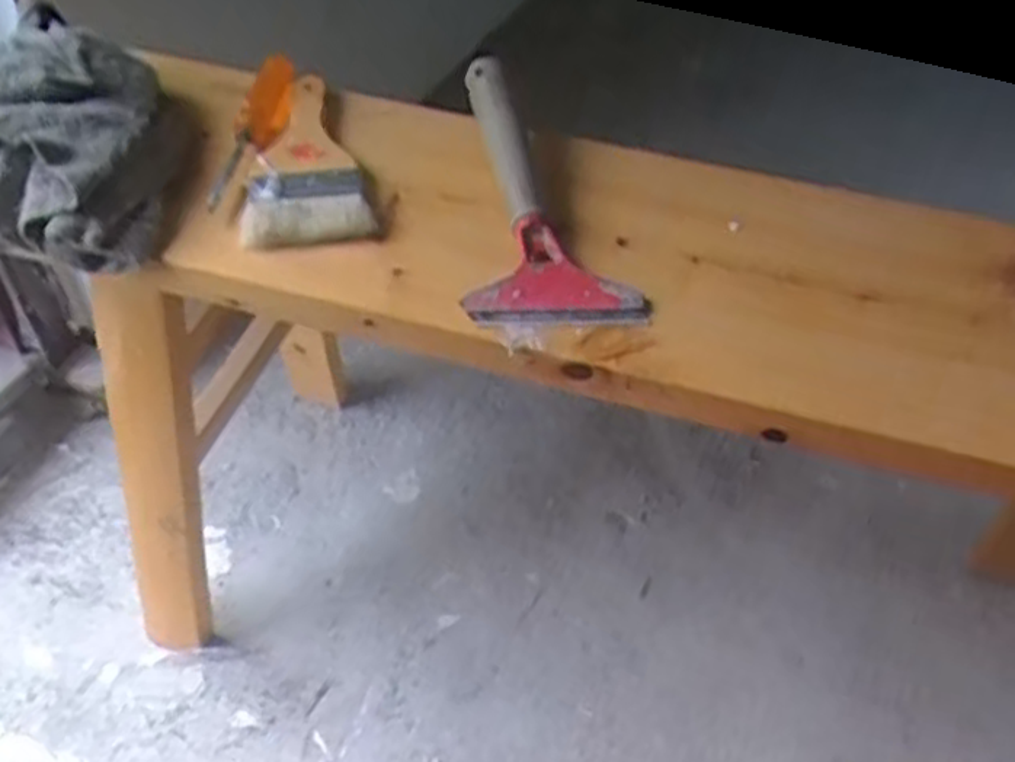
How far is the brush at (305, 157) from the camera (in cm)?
60.4
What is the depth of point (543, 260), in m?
0.555
